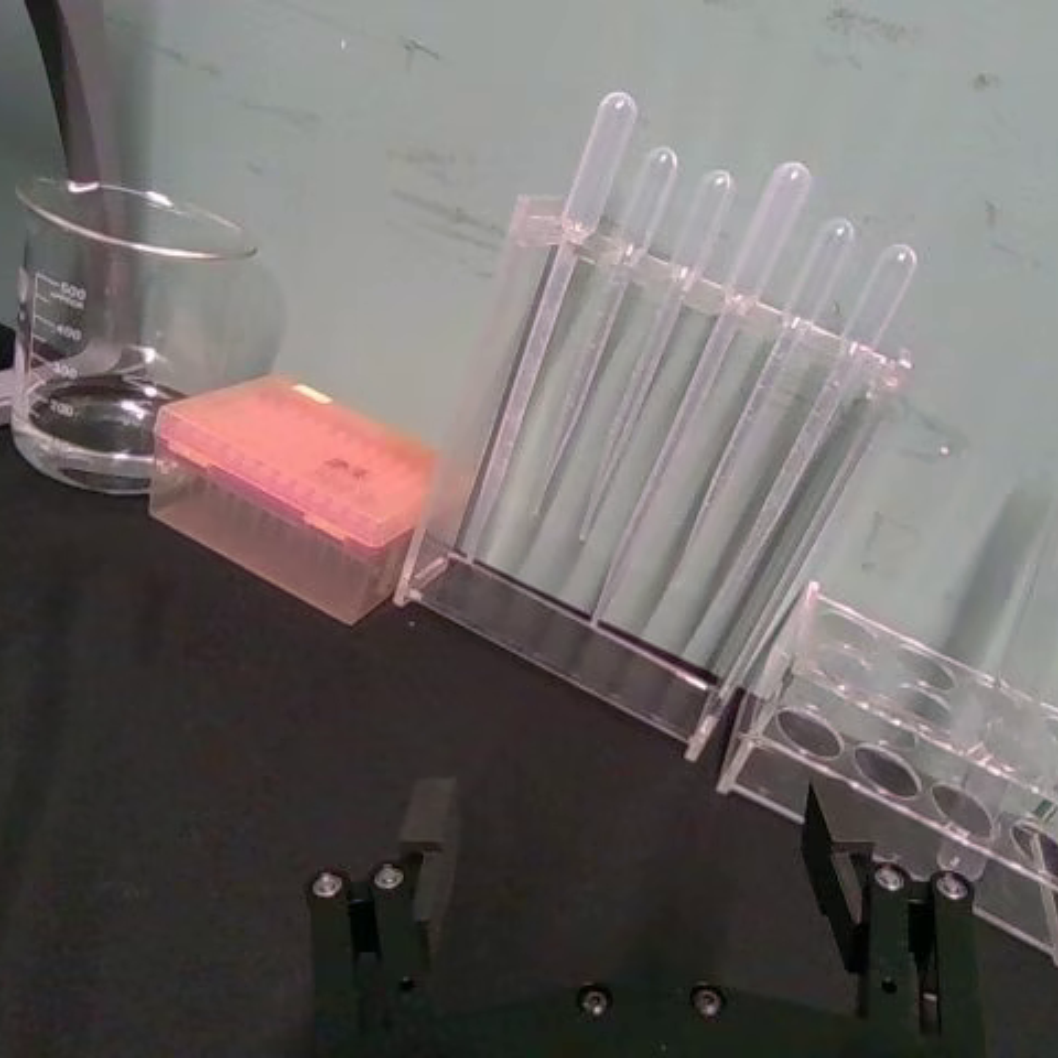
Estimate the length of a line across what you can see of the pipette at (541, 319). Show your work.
Actual size ≈ 20.9 cm
Endpoints: (469, 519), (625, 92)
Size in pixels = sqrt((625 - 469)^2 + (519 - 92)^2) = 455 px
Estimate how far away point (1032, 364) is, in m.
0.350
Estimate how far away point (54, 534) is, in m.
0.357
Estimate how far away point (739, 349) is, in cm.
37.6
